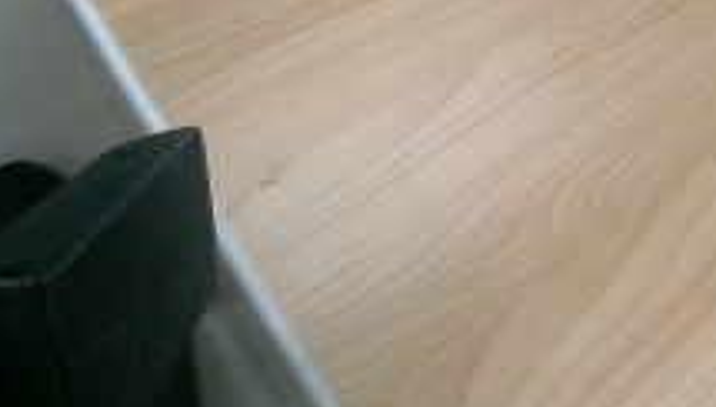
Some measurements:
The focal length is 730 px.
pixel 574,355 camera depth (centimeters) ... 26.8
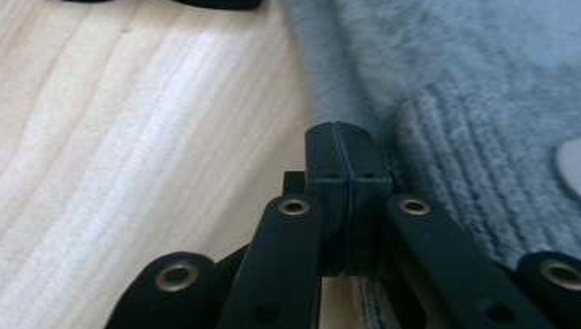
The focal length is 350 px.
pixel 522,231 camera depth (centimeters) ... 8.2
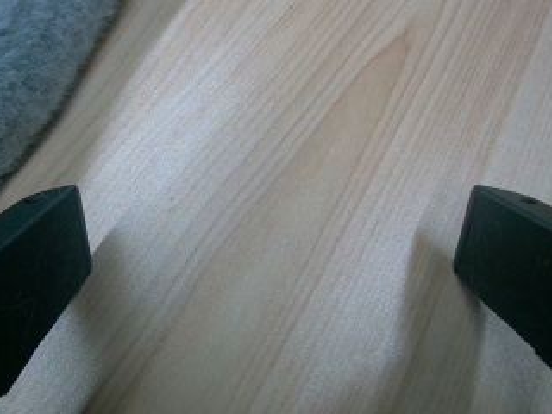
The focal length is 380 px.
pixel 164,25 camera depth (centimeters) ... 12.5
